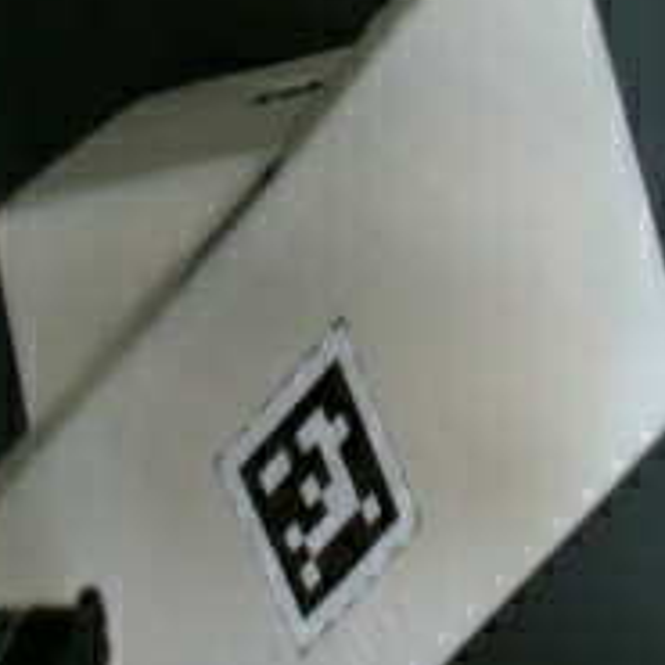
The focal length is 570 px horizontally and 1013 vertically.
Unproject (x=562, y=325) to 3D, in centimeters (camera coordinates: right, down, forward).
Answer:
(3.7, -0.1, 9.1)

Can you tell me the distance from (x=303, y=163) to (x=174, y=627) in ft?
0.156

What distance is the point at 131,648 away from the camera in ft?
0.310

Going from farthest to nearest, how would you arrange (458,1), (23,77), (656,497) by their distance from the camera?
1. (656,497)
2. (23,77)
3. (458,1)

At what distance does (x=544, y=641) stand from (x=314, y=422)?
0.258 m

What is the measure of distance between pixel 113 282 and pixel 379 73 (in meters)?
0.063

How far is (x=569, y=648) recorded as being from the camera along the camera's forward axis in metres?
0.305

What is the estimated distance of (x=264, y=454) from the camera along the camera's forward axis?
0.091 m

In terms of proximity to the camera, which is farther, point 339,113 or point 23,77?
point 23,77

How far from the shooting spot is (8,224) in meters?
0.115

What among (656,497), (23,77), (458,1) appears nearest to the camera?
(458,1)

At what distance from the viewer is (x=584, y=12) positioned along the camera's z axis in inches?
3.29

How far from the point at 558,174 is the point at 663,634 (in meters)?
0.287

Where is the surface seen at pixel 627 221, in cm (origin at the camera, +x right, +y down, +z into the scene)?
(4.7, -1.0, 8.9)

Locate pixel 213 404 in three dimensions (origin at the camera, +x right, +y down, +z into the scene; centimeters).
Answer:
(-1.8, 0.6, 8.9)

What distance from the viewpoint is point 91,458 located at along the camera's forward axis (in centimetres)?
8.9

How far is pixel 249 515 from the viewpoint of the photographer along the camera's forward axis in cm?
9.2

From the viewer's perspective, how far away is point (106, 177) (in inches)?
4.73

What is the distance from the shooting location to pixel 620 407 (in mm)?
94

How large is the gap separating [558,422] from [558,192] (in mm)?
22

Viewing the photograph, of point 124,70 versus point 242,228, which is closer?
point 242,228

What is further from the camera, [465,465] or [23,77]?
[23,77]

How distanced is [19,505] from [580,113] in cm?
9.3
